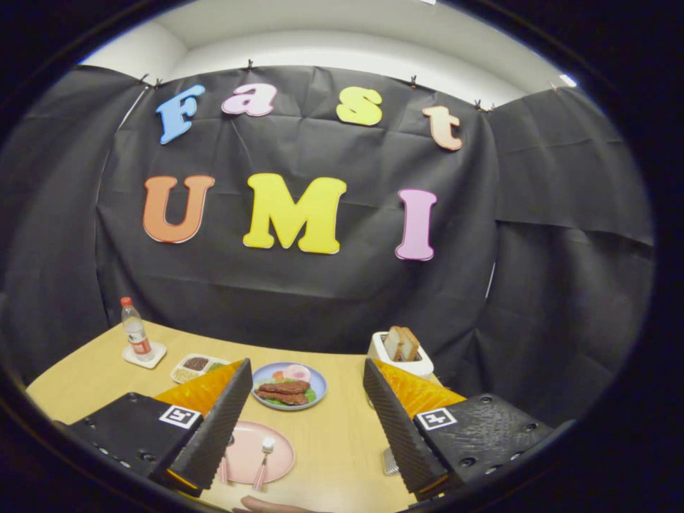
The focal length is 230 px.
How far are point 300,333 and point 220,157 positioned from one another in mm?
808

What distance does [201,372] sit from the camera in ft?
1.411

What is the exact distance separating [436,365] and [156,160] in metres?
1.638

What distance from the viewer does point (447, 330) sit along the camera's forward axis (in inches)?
35.41

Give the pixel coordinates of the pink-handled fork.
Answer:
(262,471)

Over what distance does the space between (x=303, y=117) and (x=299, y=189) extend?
13.94 inches

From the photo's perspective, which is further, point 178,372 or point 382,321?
point 382,321

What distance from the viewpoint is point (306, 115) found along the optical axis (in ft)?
2.374

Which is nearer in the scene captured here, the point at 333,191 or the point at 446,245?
the point at 333,191

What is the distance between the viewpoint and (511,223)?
78.6 cm

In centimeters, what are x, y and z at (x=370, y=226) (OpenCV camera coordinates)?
(10.4, -12.1, 81.0)

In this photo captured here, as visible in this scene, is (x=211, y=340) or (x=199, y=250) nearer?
(x=211, y=340)

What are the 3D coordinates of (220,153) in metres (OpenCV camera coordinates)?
(-0.437, -0.446, 0.681)

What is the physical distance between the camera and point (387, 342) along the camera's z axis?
1.836ft

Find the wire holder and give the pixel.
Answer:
(389,462)

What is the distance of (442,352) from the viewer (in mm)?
915

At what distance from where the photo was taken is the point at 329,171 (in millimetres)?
767

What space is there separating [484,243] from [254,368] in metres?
1.024

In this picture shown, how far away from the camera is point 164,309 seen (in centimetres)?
68.1
